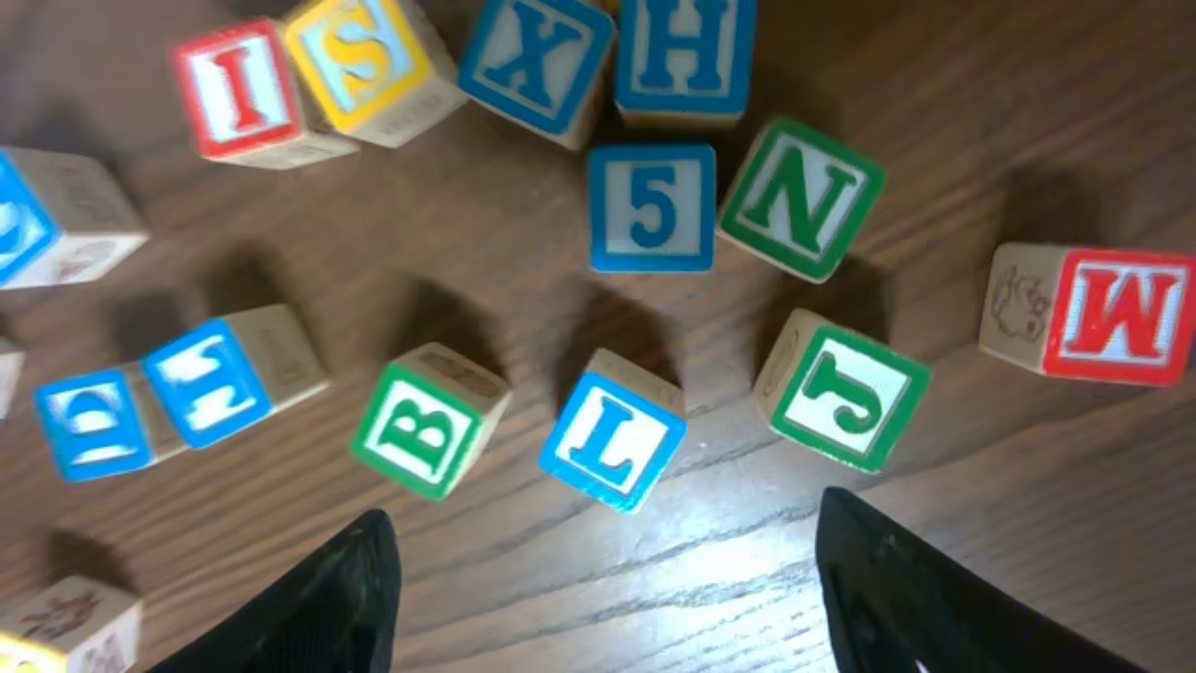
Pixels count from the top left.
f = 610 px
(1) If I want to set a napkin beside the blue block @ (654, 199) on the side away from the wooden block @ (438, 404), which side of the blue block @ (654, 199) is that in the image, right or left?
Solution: right
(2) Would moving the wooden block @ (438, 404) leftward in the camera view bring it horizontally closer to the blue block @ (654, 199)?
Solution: no
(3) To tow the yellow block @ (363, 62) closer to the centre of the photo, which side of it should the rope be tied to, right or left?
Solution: right
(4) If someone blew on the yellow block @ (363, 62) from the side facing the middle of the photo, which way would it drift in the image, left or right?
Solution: left
